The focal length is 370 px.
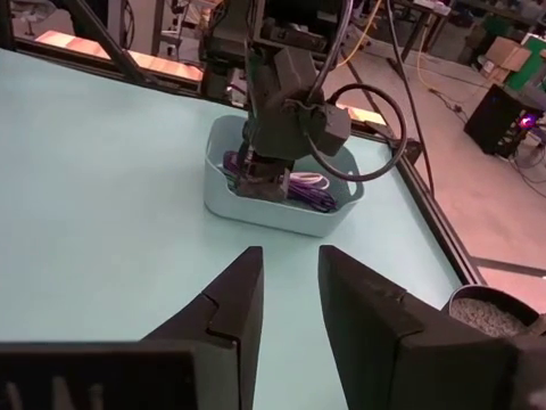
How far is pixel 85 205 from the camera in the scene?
0.409 metres

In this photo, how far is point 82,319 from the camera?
12.42 inches

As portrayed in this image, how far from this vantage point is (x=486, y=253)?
1.996 meters

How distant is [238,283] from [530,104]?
356.9 cm

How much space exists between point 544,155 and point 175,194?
3671 millimetres

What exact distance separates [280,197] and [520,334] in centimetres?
26.1

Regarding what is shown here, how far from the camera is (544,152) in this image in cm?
318.7

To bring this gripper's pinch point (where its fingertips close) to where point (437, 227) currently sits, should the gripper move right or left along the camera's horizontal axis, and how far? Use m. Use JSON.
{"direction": "right", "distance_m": 0.238}

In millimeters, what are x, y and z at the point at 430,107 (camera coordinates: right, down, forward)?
(1493, -924, 3514)

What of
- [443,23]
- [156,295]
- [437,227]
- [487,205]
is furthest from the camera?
[443,23]

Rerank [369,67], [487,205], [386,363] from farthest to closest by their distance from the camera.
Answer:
[369,67] > [487,205] > [386,363]

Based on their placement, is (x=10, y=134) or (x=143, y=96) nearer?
(x=10, y=134)

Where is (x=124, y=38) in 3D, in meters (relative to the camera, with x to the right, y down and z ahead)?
(-0.654, -0.734, 1.592)

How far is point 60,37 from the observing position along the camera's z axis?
69.6 cm

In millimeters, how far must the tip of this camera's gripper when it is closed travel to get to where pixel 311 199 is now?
403

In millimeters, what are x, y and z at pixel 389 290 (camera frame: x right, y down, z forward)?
(24, 18, 78)

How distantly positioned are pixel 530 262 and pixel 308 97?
2.277 meters

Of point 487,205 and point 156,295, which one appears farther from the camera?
point 487,205

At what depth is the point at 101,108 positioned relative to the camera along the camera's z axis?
55.4 centimetres

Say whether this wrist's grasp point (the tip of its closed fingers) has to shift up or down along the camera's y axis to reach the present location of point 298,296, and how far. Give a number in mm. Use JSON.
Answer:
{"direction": "down", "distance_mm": 82}

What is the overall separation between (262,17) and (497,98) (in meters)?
3.424

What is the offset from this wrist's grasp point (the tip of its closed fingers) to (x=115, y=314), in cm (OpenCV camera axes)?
(-14.9, 8.1, 21.7)

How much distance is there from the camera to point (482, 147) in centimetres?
313.9

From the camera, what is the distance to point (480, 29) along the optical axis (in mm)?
4527

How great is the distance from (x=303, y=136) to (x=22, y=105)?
42.7 cm

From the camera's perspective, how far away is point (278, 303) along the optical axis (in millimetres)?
386

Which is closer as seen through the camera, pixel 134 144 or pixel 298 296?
pixel 298 296
